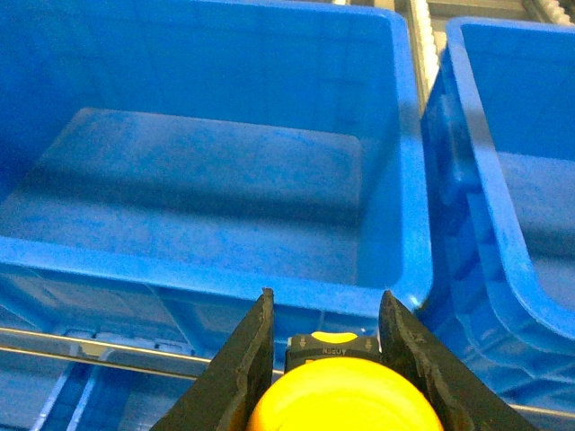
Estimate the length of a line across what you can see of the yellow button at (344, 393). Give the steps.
Real span ≈ 3.1 cm
Endpoints: (264, 393), (421, 393)
Span in the image = 421 − 264 = 157 px
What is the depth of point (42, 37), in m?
0.425
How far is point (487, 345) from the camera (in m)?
0.215
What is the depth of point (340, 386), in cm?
6.8
